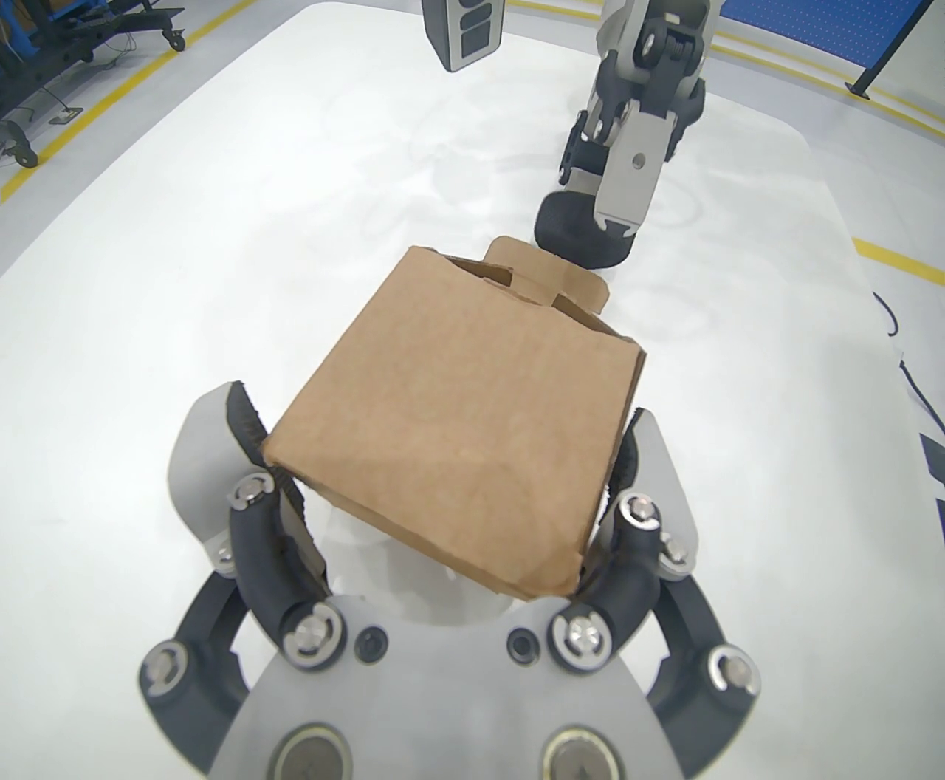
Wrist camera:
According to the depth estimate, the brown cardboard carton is 9.1 cm from the camera.
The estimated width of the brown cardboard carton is 8.1 cm.
